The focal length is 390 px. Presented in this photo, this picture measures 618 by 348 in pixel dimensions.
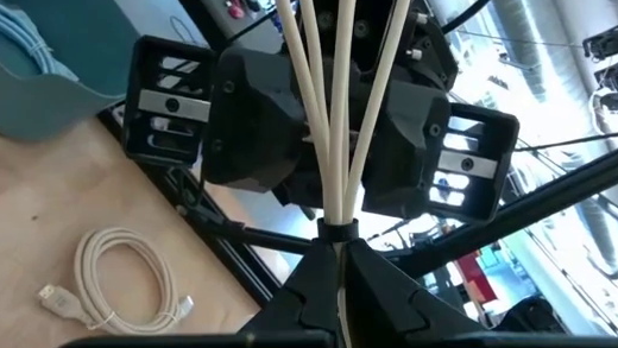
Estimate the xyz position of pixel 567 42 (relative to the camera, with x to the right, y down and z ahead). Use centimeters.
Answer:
(246.7, -125.9, 374.1)

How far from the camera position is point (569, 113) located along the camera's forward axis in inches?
152.39

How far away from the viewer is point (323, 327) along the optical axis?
5.9 cm

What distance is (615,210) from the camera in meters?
3.679

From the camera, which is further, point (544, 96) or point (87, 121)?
point (544, 96)

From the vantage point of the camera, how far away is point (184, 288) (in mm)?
501

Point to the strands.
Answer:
[339,75]

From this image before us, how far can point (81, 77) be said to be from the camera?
1.599ft

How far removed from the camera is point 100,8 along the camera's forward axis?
46.3 cm

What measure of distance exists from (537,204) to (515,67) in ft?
13.693

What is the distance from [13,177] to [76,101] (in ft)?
0.326

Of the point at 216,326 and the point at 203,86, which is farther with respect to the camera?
the point at 216,326

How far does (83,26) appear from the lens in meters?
0.469

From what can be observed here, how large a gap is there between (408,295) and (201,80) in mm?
145

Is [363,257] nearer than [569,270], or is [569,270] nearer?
[363,257]

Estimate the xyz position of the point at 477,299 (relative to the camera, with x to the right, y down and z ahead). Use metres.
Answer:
(1.767, 1.329, 4.040)

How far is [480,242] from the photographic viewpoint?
571 millimetres

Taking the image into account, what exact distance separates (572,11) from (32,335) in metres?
4.542
